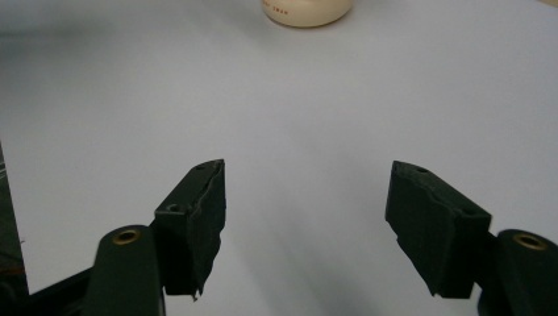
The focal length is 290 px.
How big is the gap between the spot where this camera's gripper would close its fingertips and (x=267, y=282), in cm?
8.4

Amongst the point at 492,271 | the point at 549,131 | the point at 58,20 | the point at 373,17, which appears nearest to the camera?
the point at 492,271

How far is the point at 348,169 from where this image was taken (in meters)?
0.200

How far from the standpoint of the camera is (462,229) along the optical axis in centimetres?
6.7

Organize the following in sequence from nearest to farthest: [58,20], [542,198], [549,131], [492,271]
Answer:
[492,271] < [542,198] < [549,131] < [58,20]

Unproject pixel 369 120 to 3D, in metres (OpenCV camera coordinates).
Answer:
(0.070, -0.029, 0.222)

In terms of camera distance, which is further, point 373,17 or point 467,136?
point 373,17

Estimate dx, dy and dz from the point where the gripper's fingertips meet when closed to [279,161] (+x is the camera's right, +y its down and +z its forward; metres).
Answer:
(-0.008, -0.004, 0.096)

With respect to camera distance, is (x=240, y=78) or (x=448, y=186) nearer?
(x=448, y=186)

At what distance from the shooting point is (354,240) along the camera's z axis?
17.2 centimetres

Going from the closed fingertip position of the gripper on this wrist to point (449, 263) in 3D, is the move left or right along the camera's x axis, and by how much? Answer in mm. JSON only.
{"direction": "right", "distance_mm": 33}

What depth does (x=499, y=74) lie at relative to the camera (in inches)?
9.41

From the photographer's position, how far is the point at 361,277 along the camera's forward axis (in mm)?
161

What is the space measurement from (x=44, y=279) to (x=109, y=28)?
0.924ft

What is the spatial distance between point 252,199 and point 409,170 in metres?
0.121

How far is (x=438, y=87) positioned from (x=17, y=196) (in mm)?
340

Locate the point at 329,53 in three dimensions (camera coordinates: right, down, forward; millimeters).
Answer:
(48, -99, 270)

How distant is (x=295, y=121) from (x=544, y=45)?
23.7cm

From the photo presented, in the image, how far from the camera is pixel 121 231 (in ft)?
0.229

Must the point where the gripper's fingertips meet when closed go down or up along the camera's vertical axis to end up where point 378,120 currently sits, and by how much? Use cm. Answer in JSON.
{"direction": "up", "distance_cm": 3.5}

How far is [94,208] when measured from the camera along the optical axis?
0.657ft

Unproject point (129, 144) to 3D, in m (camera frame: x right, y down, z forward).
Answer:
(-0.120, -0.011, 0.231)

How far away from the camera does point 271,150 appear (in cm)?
21.4

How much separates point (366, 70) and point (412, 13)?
10.3 cm

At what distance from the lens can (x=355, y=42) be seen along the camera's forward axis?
276 millimetres

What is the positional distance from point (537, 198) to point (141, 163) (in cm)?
27.1

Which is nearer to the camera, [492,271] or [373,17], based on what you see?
[492,271]
